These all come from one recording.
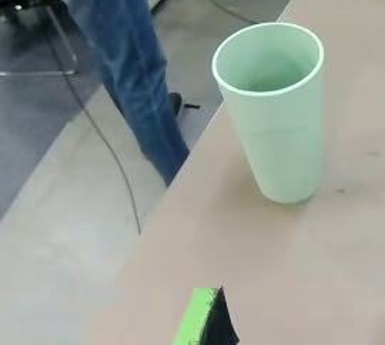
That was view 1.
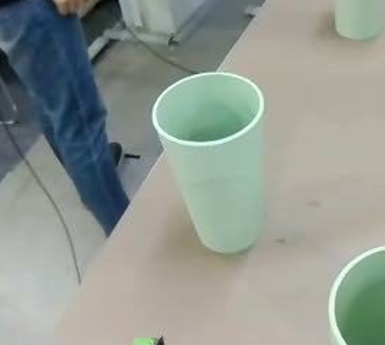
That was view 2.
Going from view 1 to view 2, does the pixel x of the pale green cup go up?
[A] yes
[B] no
B

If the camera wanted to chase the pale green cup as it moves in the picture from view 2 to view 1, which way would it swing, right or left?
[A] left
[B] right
B

